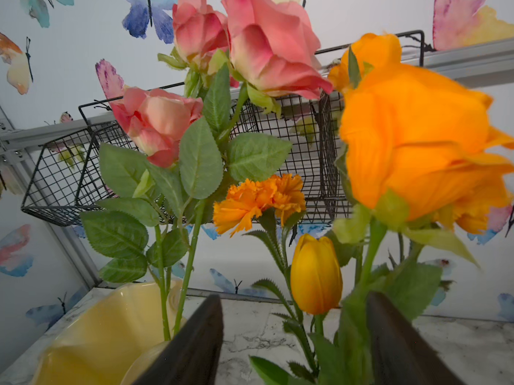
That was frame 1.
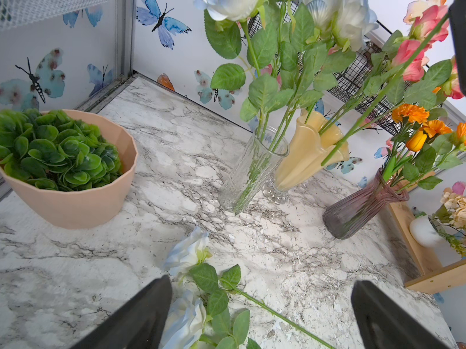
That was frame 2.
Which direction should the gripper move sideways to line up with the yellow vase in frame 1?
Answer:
left
